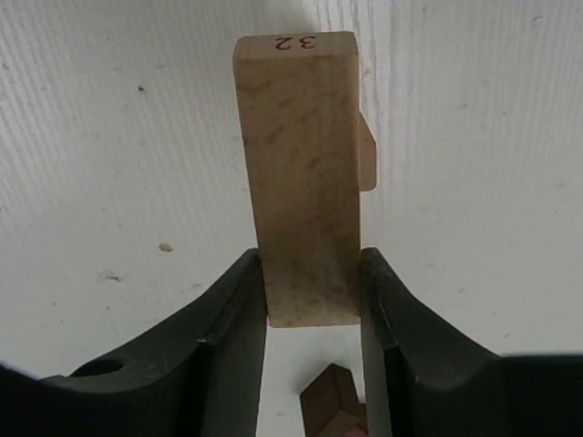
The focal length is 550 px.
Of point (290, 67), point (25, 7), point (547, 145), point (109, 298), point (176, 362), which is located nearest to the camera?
point (176, 362)

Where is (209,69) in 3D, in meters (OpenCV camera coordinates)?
(-0.029, -0.053, 0.194)

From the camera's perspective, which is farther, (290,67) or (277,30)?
(277,30)

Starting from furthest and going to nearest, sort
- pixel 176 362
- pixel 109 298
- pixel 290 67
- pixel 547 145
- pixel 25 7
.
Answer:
pixel 109 298, pixel 547 145, pixel 25 7, pixel 290 67, pixel 176 362

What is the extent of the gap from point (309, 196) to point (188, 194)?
10.7cm

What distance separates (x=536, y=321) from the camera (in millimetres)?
294

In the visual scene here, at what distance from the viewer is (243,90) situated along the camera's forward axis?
0.11 metres

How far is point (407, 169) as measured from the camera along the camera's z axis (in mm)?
228

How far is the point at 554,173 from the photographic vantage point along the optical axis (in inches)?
9.35

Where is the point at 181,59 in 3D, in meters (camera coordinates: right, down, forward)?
(-0.038, -0.055, 0.191)

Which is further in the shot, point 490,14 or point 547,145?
point 547,145

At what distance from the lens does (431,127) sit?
217 mm

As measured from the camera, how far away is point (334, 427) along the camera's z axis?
27.6 centimetres

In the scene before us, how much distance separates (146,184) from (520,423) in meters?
0.20

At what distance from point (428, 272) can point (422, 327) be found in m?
0.18

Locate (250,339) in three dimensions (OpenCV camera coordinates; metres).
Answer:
(-0.008, 0.025, 0.115)

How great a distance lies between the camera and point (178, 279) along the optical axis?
24.8 cm

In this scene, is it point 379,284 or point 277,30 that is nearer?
point 379,284

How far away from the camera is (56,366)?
10.62 inches

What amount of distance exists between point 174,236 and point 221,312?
0.14m

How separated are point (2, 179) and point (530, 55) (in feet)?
0.67

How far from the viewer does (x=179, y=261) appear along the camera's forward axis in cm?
24.2
